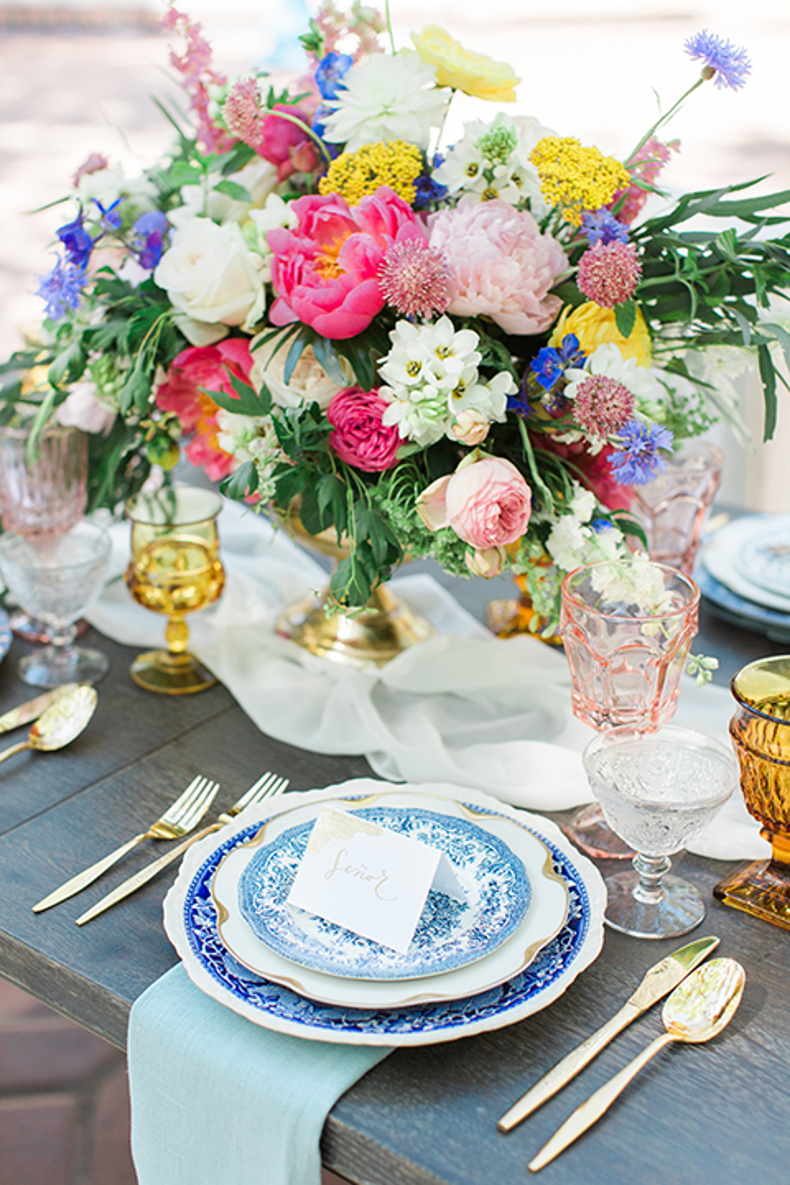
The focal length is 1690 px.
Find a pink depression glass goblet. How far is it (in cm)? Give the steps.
Location: (622, 659)
Edges: (596, 856), (639, 560)
Size in the image = √((639 - 596)² + (856 - 560)²) = 299 px
True size ≈ 19.4 cm
Distance = focal length · true size / size in the image = 1690 · 19.4 / 299 = 109.7 cm
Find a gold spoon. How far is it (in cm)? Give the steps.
Location: (680, 1026)
Edges: (530, 1169), (741, 966)
Size in the image = √((741 - 530)² + (1169 - 966)²) = 293 px
True size ≈ 16.5 cm
Distance = focal length · true size / size in the image = 1690 · 16.5 / 293 = 95.2 cm
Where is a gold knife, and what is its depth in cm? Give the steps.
Location: (611, 1027)
Edges: (499, 1129), (716, 938)
Size in the image = √((716 - 499)² + (1129 - 938)²) = 289 px
True size ≈ 16.3 cm
Distance = focal length · true size / size in the image = 1690 · 16.3 / 289 = 95.3 cm
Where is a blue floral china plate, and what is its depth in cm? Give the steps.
Location: (379, 1022)
Edges: (171, 940), (599, 947)
Size in the image = √((599 - 171)² + (947 - 940)²) = 428 px
True size ≈ 23.8 cm
Distance = focal length · true size / size in the image = 1690 · 23.8 / 428 = 94.0 cm
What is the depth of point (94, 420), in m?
1.329
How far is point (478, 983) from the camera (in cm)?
92.1
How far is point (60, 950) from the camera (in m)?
1.005
